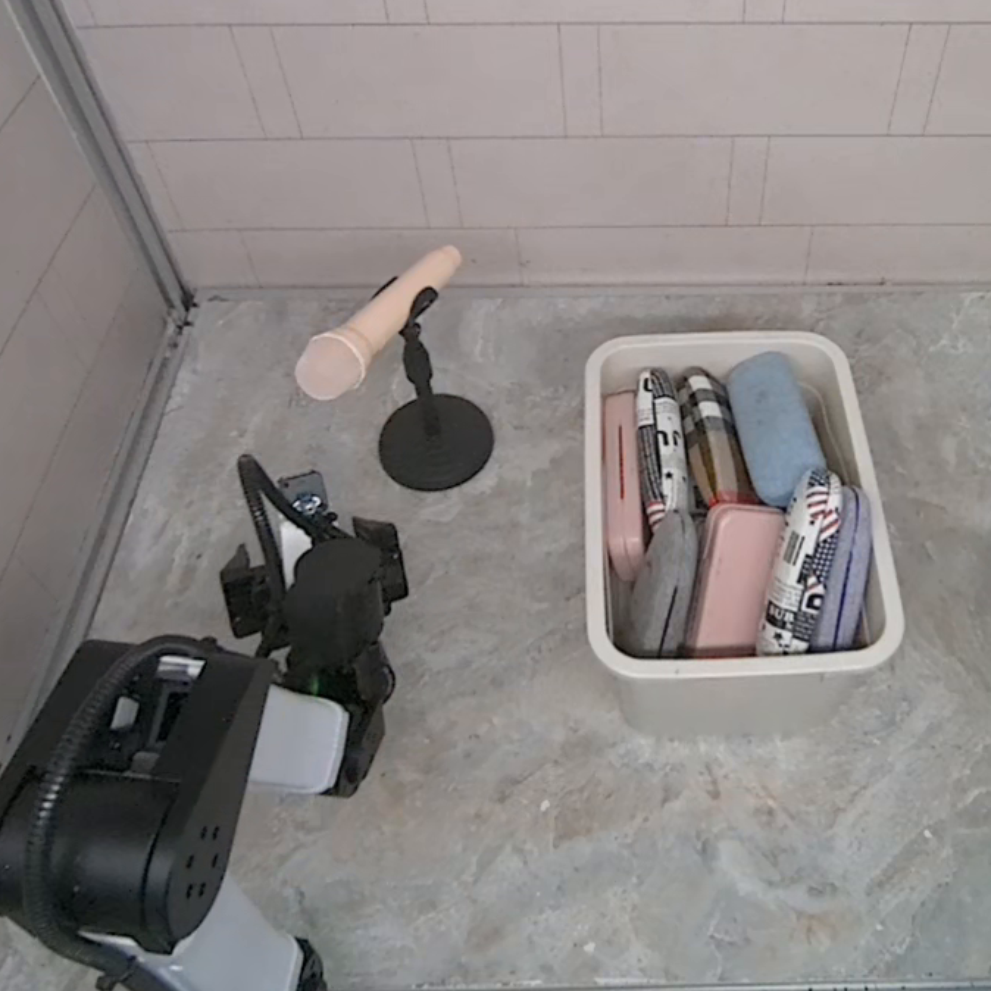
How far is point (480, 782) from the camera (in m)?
0.871
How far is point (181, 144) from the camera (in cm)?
110.6
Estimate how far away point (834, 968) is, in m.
0.787
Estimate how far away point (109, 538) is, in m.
1.033
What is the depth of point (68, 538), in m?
1.051
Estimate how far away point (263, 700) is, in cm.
53.0
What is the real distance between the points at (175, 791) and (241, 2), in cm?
75.9
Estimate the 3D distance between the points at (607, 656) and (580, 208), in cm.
56.5
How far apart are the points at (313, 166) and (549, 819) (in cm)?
69.2
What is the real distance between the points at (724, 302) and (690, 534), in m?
0.465
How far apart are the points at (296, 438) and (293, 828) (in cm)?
39.0
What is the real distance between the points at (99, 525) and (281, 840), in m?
0.405
